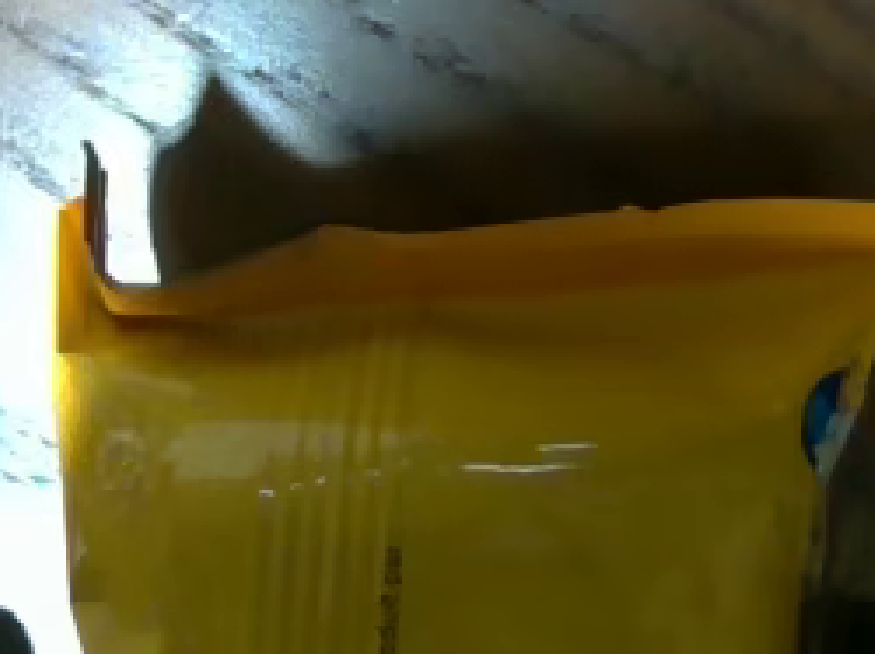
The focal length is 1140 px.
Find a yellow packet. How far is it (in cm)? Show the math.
Position in the image: (449, 442)
Opposite edges: (71, 556), (813, 556)
Apparent span = 813 - 71 = 742 px
Actual span ≈ 5.0 cm
Depth = focal length × actual span / apparent span = 1140 × 5.0 / 742 = 7.7 cm
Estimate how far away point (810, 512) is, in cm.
7.5
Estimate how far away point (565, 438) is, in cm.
7.3
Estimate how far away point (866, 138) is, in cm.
8.5
